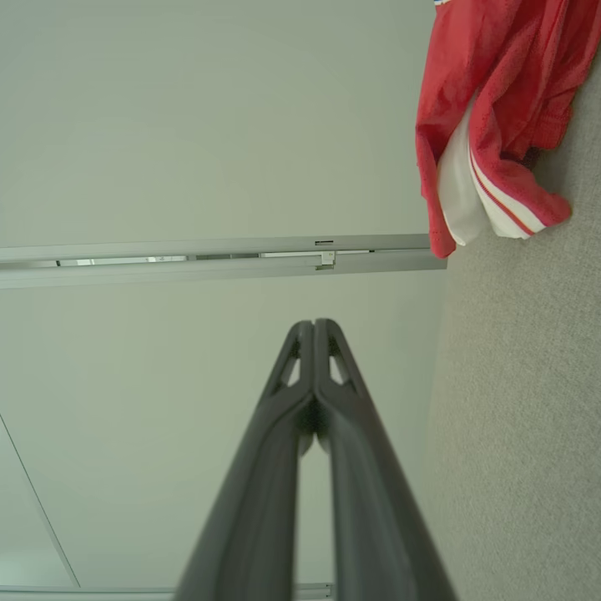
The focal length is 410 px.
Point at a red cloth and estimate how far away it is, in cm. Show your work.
Position in the image: (511, 48)
Edge pixels: (418, 110), (563, 135)
Apparent span = sqrt((563 - 418)^2 + (135 - 110)^2) = 147 px
Physical span: about 7.4 cm
Distance from the camera = focal length * physical span / apparent span = 410 * 7.4 / 147 = 20.6 cm
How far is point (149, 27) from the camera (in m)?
0.629
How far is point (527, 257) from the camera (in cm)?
23.3
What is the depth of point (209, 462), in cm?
95.3
